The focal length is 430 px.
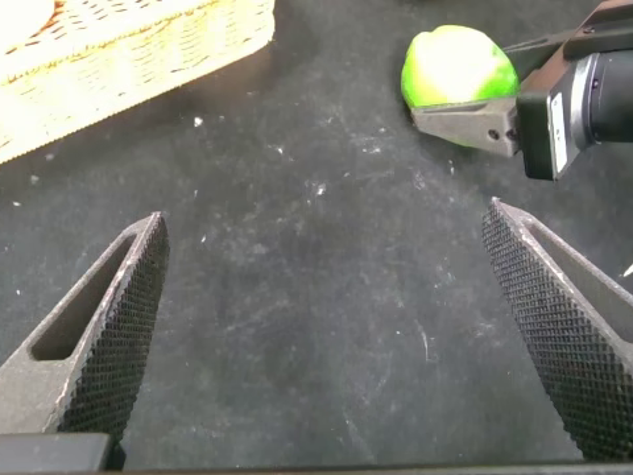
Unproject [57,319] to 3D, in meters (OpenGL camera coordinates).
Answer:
(-0.048, -0.015, -0.076)

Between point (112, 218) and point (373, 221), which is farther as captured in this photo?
point (373, 221)

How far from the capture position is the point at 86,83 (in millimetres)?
228

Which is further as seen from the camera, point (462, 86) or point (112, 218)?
point (462, 86)

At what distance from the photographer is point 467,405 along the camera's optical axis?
26.0cm

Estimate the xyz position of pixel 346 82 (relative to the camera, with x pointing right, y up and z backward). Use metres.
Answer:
(0.021, 0.112, -0.309)

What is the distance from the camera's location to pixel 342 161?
289mm

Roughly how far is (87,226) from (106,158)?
44 mm

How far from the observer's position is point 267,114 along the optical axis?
287 millimetres

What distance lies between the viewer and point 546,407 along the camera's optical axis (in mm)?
271

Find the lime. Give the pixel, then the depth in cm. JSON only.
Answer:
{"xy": [458, 66], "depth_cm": 26.3}

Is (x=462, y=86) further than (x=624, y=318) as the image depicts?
Yes

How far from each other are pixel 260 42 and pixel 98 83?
4.58 inches

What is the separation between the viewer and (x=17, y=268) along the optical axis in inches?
8.82

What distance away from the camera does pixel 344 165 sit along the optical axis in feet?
0.948

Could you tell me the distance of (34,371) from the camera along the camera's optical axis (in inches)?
2.59

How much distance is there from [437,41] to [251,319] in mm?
205

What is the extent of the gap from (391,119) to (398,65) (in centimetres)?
4.9
